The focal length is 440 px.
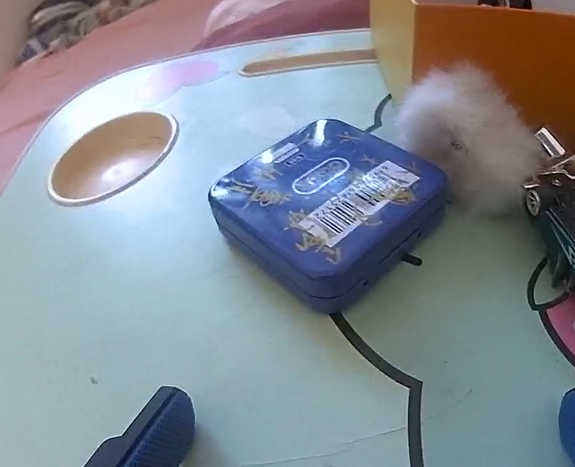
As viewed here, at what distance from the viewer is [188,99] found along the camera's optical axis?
24.7 cm

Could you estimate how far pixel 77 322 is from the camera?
5.84 inches

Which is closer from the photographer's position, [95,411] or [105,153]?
[95,411]

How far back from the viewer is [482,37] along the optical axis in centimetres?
13.9

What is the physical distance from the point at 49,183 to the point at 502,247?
0.719 feet

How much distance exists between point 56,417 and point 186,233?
0.278ft

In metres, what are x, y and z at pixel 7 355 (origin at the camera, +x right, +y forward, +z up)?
(-0.114, 0.143, -0.044)

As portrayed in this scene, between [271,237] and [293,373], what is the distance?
40mm

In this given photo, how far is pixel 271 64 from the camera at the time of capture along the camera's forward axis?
263mm

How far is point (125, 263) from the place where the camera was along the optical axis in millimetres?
164

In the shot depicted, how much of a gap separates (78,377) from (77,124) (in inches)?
7.12

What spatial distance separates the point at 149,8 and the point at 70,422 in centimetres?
127.9

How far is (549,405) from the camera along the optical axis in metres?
0.10

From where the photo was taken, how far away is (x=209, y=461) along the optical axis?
106 millimetres

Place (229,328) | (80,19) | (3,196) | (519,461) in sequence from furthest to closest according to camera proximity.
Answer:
(80,19)
(3,196)
(229,328)
(519,461)

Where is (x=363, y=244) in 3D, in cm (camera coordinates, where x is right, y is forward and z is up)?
(2.1, 12.0, -0.3)

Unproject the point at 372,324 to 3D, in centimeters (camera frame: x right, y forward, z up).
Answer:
(2.5, 12.5, -2.7)

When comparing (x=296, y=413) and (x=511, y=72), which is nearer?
(x=296, y=413)

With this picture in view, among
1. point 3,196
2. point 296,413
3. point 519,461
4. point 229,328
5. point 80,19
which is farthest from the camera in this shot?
point 80,19

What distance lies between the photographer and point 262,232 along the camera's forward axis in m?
0.13

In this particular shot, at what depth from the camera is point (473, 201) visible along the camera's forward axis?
0.477 feet

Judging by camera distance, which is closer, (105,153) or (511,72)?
(511,72)

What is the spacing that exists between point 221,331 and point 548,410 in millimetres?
100
